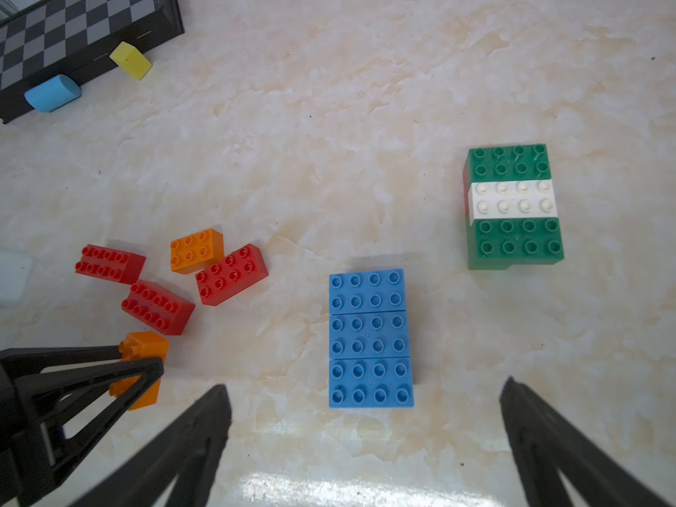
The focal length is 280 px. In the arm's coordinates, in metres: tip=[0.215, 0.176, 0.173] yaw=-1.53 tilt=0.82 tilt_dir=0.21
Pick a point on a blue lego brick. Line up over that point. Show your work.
Blue lego brick: at (368, 382)
Going straight down, the gripper lands at: (401, 377)
Gap right in the image ≈ -0.025 m
Gap up in the image ≈ -0.003 m
Image right, in the arm's axes = (cos(yaw), sin(yaw)) = (cos(-1.53), sin(-1.53)) = (0.041, -0.999)
Image up, in the arm's axes = (-sin(yaw), cos(yaw)) = (0.999, 0.041)
Move = gap right × image right + gap up × image up = -0.025 × (0.041, -0.999) + (-0.003) × (0.999, 0.041) = (-0.004, 0.025) m
Goal = tip + move = (0.215, 0.176) + (-0.004, 0.025) = (0.211, 0.201) m
Length of the move = √((-0.004)² + 0.025²) = 0.025 m
Lined up to begin with (within 0.02 m)? 0.025 ≥ 0.02, so no
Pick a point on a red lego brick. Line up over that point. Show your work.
Red lego brick: at (238, 271)
Going straight down, the gripper lands at: (401, 377)
Gap right in the image ≈ -0.159 m
Gap up in the image ≈ 0.087 m
Image right, in the arm's axes = (cos(yaw), sin(yaw)) = (cos(-1.53), sin(-1.53)) = (0.041, -0.999)
Image up, in the arm's axes = (-sin(yaw), cos(yaw)) = (0.999, 0.041)
Move = gap right × image right + gap up × image up = -0.159 × (0.041, -0.999) + 0.087 × (0.999, 0.041) = (0.080, 0.162) m
Goal = tip + move = (0.215, 0.176) + (0.080, 0.162) = (0.295, 0.338) m
Length of the move = √(0.080² + 0.162²) = 0.181 m
Lined up to begin with (within 0.02 m)? 0.181 ≥ 0.02, so no
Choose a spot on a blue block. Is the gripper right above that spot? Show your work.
Blue block: at (365, 335)
Going straight down, the gripper lands at: (401, 377)
Gap right in the image ≈ -0.027 m
Gap up in the image ≈ 0.029 m
Image right, in the arm's axes = (cos(yaw), sin(yaw)) = (cos(-1.53), sin(-1.53)) = (0.041, -0.999)
Image up, in the arm's axes = (-sin(yaw), cos(yaw)) = (0.999, 0.041)
Move = gap right × image right + gap up × image up = -0.027 × (0.041, -0.999) + 0.029 × (0.999, 0.041) = (0.028, 0.028) m
Goal = tip + move = (0.215, 0.176) + (0.028, 0.028) = (0.243, 0.204) m
Length of the move = √(0.028² + 0.028²) = 0.040 m
Lined up (within 0.02 m)? 0.040 ≥ 0.02, so no
